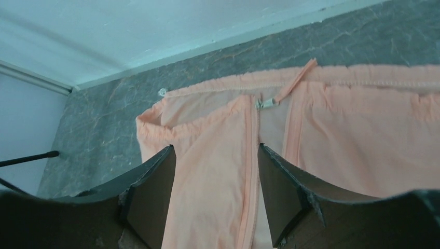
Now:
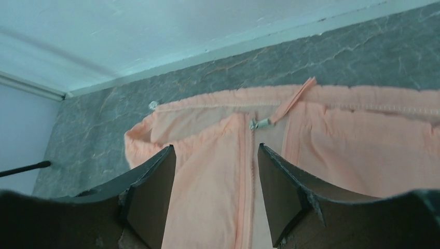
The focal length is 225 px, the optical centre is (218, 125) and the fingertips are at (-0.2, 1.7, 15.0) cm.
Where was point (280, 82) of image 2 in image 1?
[283, 66]
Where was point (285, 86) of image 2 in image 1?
[288, 69]
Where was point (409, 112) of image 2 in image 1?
[400, 86]
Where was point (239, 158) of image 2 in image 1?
[246, 135]
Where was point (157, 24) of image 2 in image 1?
[168, 15]
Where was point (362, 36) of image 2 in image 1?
[359, 22]
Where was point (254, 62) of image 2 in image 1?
[259, 49]
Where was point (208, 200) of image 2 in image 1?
[216, 175]
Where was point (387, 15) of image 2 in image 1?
[381, 2]
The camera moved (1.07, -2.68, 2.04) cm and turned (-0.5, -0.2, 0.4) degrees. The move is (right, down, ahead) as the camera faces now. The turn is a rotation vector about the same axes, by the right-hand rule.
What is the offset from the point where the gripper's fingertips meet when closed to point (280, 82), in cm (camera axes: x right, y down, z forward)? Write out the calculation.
Same point in image 1: (283, 66)
Lens distortion: small
With the camera's turn undone = (283, 66) rotated by (0.5, 0.2, -0.4) degrees = (284, 63)
Shift in y = 63 - 82 = -19 px
Pixels from centre = 63 - 125 = -62 px
Depth = (focal length · move down - pixels from centre · move ahead) / shift = (225 · (-2.68) - (-62) · 2.04) / (-19) = (-603 - (-126.48)) / (-19) = -476.52 / (-19) = 25.1 cm
Right of the camera = (x - centre x) · depth / focal length = (280 - 218) · 25.1 / 225 = 6.9 cm
Down from the camera = (y - centre y) · depth / focal length = (82 - 125) · 25.1 / 225 = -4.8 cm
From the fingertips = (right, down, depth) - fingertips = (6.9, -4.8, 25.1) - (-0.2, 1.7, 15.0) = (7.1, -6.5, 10.1) cm
Would the fingertips close on that exact spot? no
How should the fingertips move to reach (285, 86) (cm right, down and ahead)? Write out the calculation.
Same point in image 1: (288, 69)
Lens distortion: small
With the camera's turn undone = (288, 69) rotated by (0.5, 0.2, -0.4) degrees = (289, 66)
Shift in y = 66 - 86 = -20 px
Pixels from centre = 66 - 125 = -59 px
Depth = (focal length · move down - pixels from centre · move ahead) / shift = (225 · (-2.68) - (-59) · 2.04) / (-20) = (-603 - (-120.36)) / (-20) = -482.64 / (-20) = 24.1 cm
Right of the camera = (x - centre x) · depth / focal length = (285 - 218) · 24.1 / 225 = 7.2 cm
Down from the camera = (y - centre y) · depth / focal length = (86 - 125) · 24.1 / 225 = -4.2 cm
From the fingertips = (right, down, depth) - fingertips = (7.2, -4.2, 24.1) - (-0.2, 1.7, 15.0) = (7.4, -5.9, 9.1) cm
Would the fingertips close on that exact spot? no
